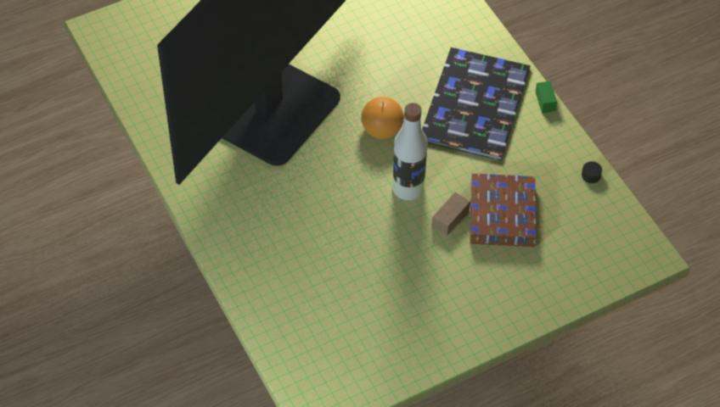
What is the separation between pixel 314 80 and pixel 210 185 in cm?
31.2

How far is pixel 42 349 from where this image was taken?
12.409 ft

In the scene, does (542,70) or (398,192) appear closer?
(398,192)

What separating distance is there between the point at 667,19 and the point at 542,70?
40.0 centimetres

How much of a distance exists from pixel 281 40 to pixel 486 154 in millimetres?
446

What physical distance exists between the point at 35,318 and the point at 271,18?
50.39 inches

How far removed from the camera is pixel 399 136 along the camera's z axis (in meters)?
2.887

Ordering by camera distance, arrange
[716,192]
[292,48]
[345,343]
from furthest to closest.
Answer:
[716,192]
[292,48]
[345,343]

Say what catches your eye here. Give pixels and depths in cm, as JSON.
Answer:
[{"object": "monitor", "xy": [243, 79], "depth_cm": 290.1}, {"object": "box", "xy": [451, 214], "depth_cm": 294.8}]

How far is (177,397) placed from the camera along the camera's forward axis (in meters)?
3.713

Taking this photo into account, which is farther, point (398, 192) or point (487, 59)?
point (487, 59)

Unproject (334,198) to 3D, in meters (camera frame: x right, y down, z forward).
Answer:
(-0.046, -0.009, 3.002)

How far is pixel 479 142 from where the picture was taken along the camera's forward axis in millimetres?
3069

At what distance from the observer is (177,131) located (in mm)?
2770

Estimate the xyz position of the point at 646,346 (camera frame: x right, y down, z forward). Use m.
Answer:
(0.674, 0.336, 3.807)

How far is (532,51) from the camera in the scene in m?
4.336

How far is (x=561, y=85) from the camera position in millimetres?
4269

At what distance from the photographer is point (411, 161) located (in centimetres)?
290.5
